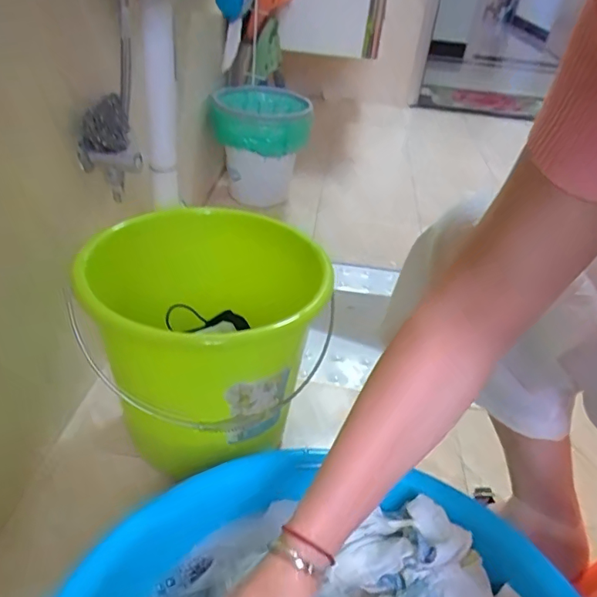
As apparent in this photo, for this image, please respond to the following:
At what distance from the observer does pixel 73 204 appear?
3.970 feet

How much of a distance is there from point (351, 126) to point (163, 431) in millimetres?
1763

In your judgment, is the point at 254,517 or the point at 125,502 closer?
the point at 254,517

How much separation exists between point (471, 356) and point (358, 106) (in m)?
1.98

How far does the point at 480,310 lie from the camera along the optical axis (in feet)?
1.16

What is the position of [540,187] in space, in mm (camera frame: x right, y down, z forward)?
(148, -68, 307)

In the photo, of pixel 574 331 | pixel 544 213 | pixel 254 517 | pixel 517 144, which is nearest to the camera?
pixel 544 213

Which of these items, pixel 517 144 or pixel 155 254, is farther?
pixel 517 144

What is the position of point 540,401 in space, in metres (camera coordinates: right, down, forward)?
(0.256, 0.109, 0.531)

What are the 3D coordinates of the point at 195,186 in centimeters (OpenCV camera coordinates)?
(-29.3, -32.0, 142.6)

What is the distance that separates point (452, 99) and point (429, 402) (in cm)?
261.4

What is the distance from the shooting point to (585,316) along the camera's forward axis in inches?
16.19

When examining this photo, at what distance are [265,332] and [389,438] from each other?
21.4 cm

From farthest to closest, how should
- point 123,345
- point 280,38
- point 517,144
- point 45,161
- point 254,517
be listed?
point 517,144
point 280,38
point 45,161
point 254,517
point 123,345

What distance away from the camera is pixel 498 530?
0.53 meters

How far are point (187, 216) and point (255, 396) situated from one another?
0.28 m

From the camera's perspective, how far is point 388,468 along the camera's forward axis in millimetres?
367

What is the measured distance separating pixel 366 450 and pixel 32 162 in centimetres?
87.2

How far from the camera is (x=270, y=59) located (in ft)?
4.97

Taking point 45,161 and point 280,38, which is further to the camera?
point 280,38

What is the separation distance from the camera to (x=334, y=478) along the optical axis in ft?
1.19

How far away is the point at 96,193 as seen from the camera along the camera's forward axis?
115.1cm

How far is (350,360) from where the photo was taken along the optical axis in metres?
0.96
